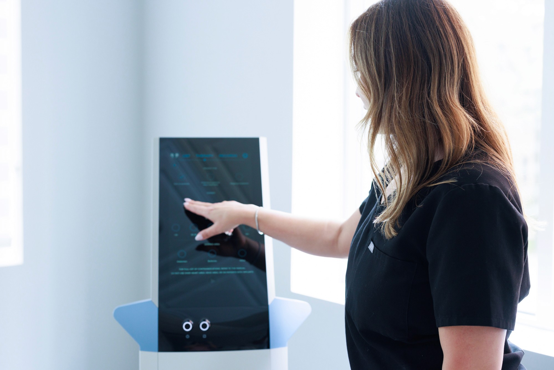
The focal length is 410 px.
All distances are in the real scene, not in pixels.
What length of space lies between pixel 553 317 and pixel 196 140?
120 centimetres

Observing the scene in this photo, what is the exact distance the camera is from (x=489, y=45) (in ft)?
4.72

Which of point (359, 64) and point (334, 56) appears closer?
point (359, 64)

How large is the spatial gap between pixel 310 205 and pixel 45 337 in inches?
51.8

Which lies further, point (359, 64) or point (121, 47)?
point (121, 47)

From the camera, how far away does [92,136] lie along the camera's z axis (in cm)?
201

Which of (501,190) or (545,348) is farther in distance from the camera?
(545,348)

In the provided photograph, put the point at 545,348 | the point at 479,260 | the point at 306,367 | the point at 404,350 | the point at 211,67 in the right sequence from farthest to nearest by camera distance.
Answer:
the point at 211,67, the point at 306,367, the point at 545,348, the point at 404,350, the point at 479,260

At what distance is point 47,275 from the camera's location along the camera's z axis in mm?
1819

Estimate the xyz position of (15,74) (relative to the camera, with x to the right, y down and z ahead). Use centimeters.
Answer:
(-108, -46, 171)

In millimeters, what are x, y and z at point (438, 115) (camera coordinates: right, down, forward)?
(279, -120, 709)

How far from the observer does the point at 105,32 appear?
2.06 metres

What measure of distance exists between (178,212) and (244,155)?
24 cm

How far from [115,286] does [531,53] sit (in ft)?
6.86

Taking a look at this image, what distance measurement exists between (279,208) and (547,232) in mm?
959

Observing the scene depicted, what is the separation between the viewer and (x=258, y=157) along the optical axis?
3.82 feet

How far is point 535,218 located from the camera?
4.17 ft

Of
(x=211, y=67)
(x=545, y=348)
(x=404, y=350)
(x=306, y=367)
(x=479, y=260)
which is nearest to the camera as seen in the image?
(x=479, y=260)

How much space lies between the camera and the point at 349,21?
182cm

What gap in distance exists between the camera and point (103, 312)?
81.8 inches

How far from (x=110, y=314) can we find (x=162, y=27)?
1.52 m

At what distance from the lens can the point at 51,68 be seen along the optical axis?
1816mm

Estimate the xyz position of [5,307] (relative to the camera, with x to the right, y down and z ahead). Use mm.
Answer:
(-1102, 497, 1664)
